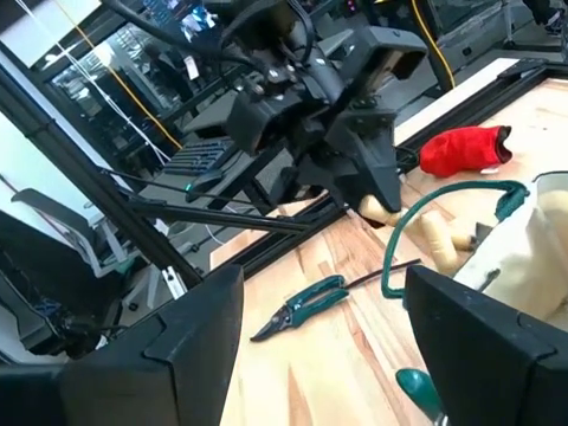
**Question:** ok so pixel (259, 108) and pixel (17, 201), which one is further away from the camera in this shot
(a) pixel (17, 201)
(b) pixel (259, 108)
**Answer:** (a) pixel (17, 201)

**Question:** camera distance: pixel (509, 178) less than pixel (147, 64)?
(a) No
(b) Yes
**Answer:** (b) Yes

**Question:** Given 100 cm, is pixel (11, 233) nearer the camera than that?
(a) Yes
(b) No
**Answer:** (b) No

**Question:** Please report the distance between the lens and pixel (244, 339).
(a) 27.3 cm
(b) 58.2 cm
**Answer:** (b) 58.2 cm

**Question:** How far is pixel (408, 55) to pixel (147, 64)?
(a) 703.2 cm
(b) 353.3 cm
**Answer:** (b) 353.3 cm

